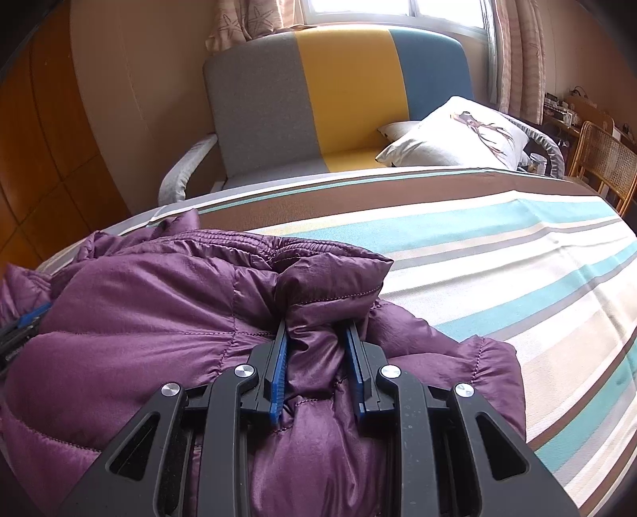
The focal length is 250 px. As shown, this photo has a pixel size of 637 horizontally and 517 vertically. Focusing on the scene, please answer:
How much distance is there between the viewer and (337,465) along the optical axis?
62 mm

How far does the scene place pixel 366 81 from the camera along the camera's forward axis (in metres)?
0.719

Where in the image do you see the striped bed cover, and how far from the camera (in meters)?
(498, 258), 0.165 meters

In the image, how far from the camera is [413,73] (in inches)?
27.62

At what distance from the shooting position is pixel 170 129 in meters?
0.986

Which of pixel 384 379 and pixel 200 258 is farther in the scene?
pixel 200 258

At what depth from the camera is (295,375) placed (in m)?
0.093

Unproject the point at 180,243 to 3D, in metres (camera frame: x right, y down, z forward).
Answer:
(-0.092, -0.015, 0.144)

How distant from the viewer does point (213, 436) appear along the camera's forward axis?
0.048m

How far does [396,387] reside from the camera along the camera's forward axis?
6.9 centimetres

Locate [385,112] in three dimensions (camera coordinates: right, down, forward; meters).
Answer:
(0.253, -0.590, 0.793)

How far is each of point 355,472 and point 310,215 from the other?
20.8 cm

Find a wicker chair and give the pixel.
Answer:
(605, 159)

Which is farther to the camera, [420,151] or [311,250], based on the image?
[420,151]

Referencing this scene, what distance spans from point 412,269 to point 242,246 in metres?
0.119

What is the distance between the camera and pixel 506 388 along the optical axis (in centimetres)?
7.7

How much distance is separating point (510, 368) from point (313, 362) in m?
0.095

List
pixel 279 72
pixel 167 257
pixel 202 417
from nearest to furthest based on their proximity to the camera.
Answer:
1. pixel 202 417
2. pixel 167 257
3. pixel 279 72

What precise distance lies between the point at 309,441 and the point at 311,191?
23.4 centimetres

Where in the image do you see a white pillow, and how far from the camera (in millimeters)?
(458, 135), 488 millimeters
